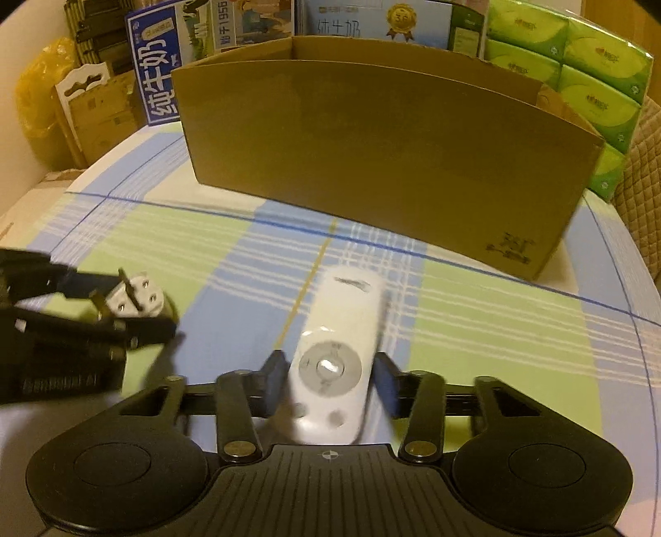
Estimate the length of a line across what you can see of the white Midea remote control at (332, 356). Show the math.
Actual span ~ 3.5 cm
Endpoints: (296, 349), (372, 364)
Span in pixels = sqrt((372 - 296)**2 + (364 - 349)**2) = 77 px
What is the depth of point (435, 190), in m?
0.19
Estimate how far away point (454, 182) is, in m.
0.18
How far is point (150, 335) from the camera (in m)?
0.15
